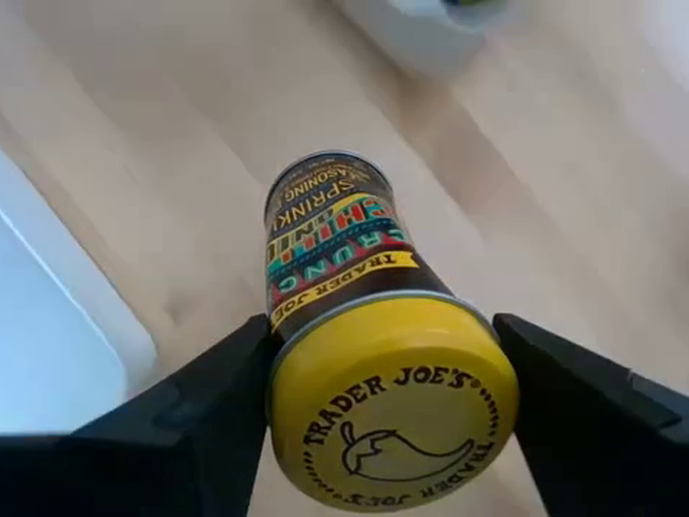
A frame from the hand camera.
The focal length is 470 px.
Tell me whether the yellow-lidded spice jar at pixel 333,246 is closer to the camera than the point at 442,125. Reply YES or NO.
=> YES
What is the distance between the camera and the point at 141,151 in cm?
=> 29.1 centimetres
What's the spatial distance between the yellow-lidded spice jar at pixel 333,246 and the point at 442,125 in cm?
=> 23.2 centimetres
Taking 10 centimetres as the threshold, is the point at 237,264 beyond it from the camera? Reply YES or NO.
=> YES
